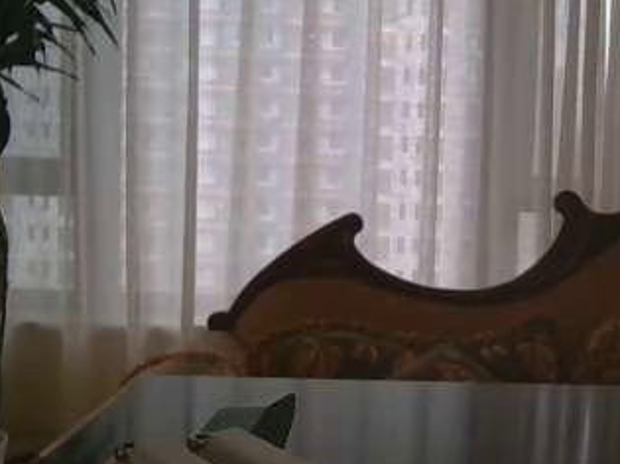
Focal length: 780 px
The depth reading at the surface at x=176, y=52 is two hundred fifty-three centimetres.
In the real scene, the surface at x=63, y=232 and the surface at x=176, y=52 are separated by sixty-eight centimetres, point to point.
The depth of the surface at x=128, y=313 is two hundred sixty centimetres.
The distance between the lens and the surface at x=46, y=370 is two hundred sixty-seven centimetres.
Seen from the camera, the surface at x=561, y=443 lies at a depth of fifty-two centimetres.
